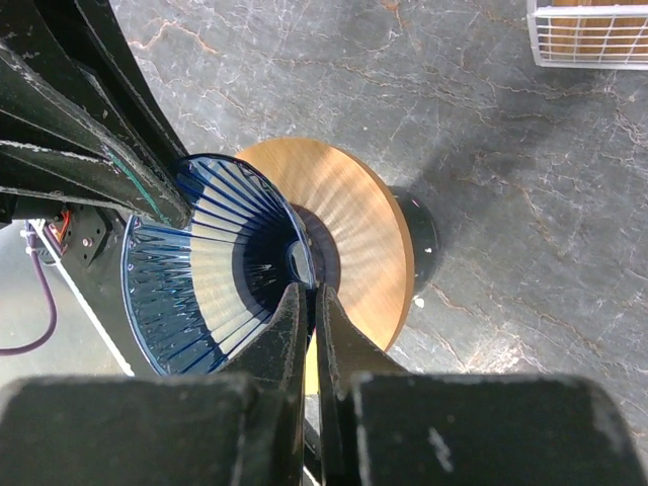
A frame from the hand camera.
Let me know the depth of the point at (605, 48). Answer in cm. Roughly is fine. Reply in plain English.

24 cm from the camera.

Calculate the distance from the point at (6, 57) to the point at (556, 437). Answer in cm. Roughly is fine. Reply in plain English.

Just about 14 cm.

From the camera, how far is the point at (336, 45) in cm? Roughly is fine. Reply in plain English.

Roughly 34 cm.

